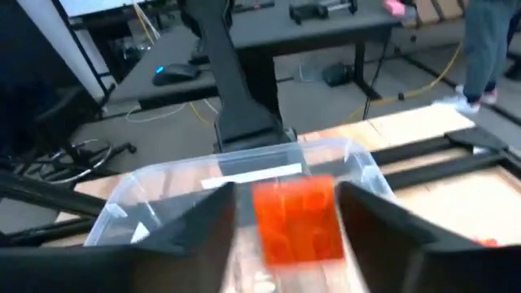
For the small orange four-stud plastic block at 295,212, the width is 2.9cm.
